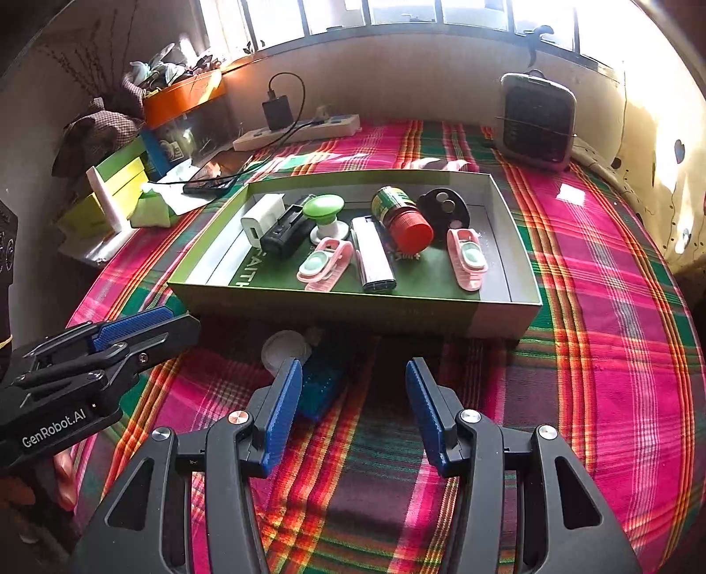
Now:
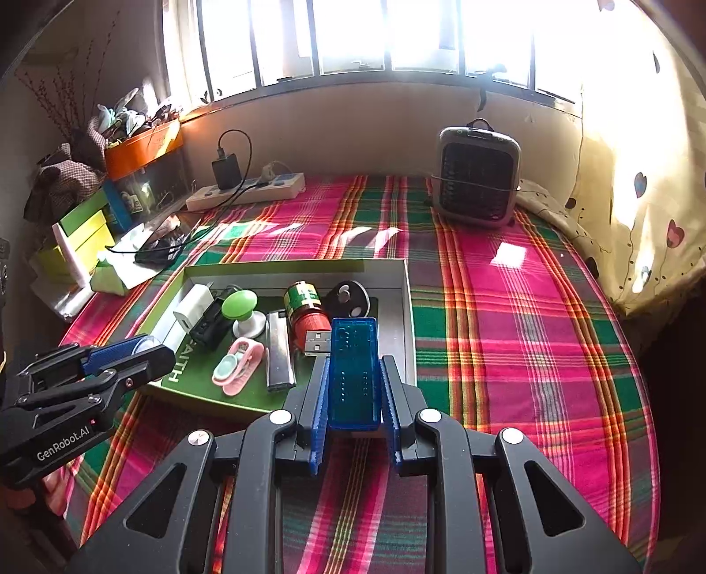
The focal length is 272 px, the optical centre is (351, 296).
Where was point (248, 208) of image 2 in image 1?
[304, 144]
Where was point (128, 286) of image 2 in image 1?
[177, 212]
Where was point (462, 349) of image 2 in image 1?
[550, 262]
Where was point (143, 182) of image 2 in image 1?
[184, 128]
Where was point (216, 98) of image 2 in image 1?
[260, 48]
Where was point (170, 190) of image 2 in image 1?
[212, 138]
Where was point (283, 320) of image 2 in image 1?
[372, 225]
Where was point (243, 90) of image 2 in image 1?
[289, 39]
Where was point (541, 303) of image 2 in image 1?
[606, 236]
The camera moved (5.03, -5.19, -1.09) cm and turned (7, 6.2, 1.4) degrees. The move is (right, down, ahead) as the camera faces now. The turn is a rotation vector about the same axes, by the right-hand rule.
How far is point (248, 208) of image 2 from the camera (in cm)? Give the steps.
In image 1: (304, 144)
Lens distortion: too large to triangulate
Depth by eye ≈ 45.0 cm
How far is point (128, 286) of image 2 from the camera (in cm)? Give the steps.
In image 1: (177, 212)
Lens distortion: too large to triangulate
Depth by eye ≈ 27.2 cm
